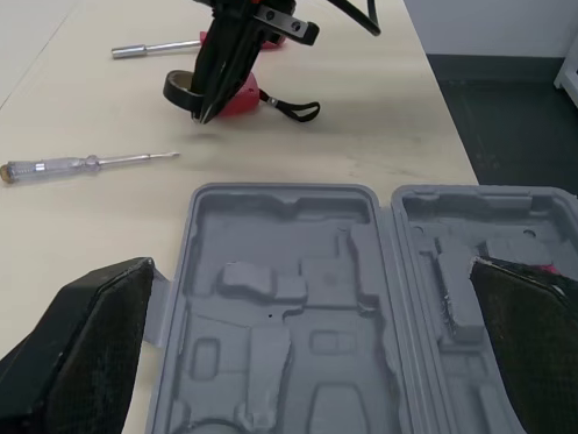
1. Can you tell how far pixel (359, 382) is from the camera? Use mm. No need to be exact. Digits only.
224
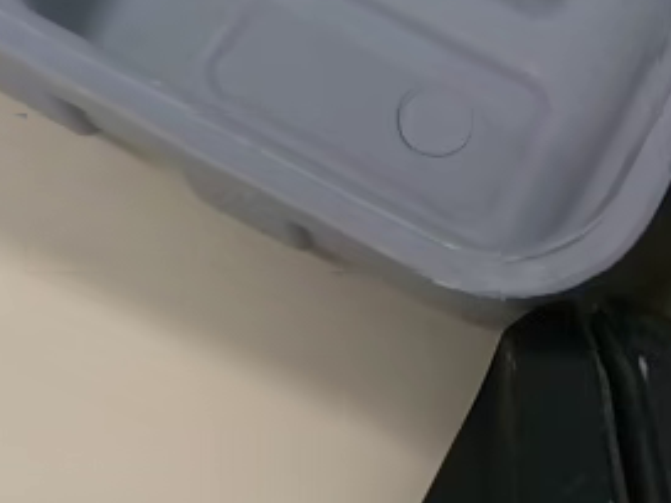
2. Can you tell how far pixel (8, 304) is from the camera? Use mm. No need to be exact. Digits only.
116
